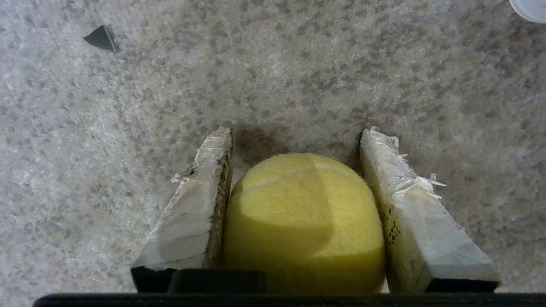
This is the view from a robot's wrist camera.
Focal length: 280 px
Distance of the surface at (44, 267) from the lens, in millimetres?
Roughly 174 mm.
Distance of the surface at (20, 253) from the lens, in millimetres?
Roughly 172 mm.
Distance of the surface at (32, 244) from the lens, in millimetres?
Roughly 169 mm.
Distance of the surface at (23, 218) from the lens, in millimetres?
Roughly 163 mm.
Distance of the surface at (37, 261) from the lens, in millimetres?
Roughly 172 mm.
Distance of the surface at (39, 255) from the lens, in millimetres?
Roughly 171 mm.
